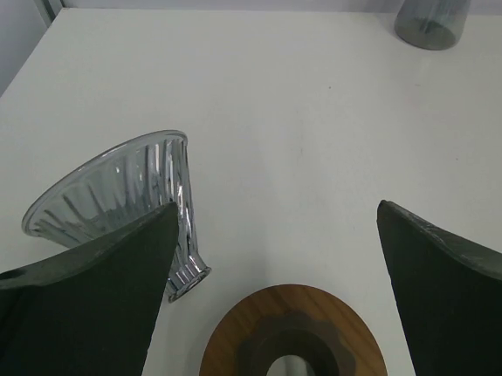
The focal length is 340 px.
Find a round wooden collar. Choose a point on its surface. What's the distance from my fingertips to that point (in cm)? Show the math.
Where the fingertips would meet: at (278, 210), depth ≈ 14.9 cm
Round wooden collar: at (276, 306), depth ≈ 20.1 cm
Forward = object depth − fingertip depth = 20.1 − 14.9 = 5.2 cm
Right of the fingertips ≈ -0.2 cm
Down from the fingertips ≈ 6.3 cm
Straight-line distance = √(forward² + right² + down²) = √(5.2² + (-0.2)² + 6.3²) = 8.2 cm
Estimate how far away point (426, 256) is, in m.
0.101
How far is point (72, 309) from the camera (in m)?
0.074
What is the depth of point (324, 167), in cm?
30.4
